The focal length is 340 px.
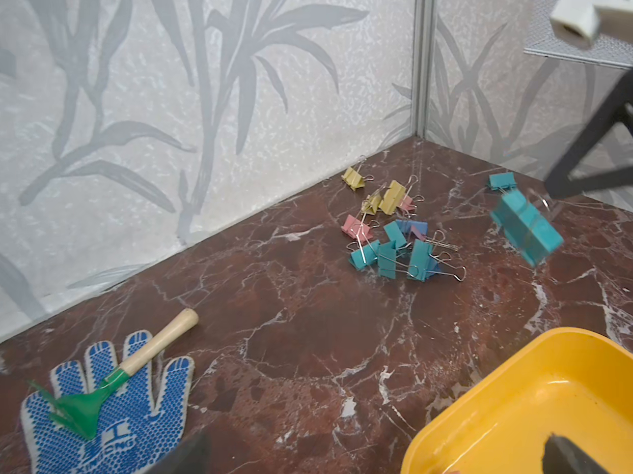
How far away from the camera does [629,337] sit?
342 millimetres

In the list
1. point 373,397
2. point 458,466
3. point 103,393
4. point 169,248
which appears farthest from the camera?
point 169,248

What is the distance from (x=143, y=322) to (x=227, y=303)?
102 millimetres

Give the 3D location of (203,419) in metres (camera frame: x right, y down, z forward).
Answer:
(-0.110, 0.173, 0.356)

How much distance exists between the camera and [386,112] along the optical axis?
0.809m

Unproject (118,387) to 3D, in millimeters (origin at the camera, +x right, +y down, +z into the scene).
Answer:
(-206, 152, 395)

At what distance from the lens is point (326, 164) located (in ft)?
2.465

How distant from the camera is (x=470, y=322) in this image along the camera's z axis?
39.3 cm

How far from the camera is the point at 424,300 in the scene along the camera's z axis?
431mm

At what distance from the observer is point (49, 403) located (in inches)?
15.49

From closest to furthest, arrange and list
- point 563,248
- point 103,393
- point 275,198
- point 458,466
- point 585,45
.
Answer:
point 585,45 < point 458,466 < point 103,393 < point 563,248 < point 275,198

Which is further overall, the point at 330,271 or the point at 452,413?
the point at 330,271

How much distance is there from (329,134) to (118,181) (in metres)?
0.380

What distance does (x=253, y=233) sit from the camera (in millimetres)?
591

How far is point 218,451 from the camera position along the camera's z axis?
0.329 metres

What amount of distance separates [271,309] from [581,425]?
0.362m

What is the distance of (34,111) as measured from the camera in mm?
460

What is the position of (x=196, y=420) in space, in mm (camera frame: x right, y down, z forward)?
(-116, 173, 356)

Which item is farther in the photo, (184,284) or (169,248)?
(169,248)

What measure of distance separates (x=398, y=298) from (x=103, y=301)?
400 mm

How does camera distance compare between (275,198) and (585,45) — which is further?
(275,198)

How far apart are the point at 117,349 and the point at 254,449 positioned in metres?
0.220
